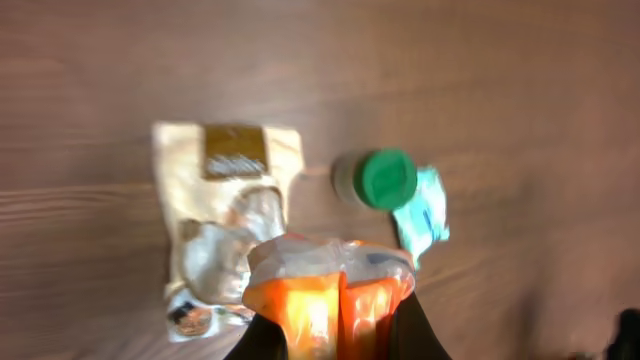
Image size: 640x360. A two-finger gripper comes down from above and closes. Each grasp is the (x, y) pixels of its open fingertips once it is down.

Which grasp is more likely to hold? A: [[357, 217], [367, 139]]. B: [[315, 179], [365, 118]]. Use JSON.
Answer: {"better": "A", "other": "misses"}

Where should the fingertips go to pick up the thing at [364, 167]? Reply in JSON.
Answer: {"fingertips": [[375, 217], [376, 142]]}

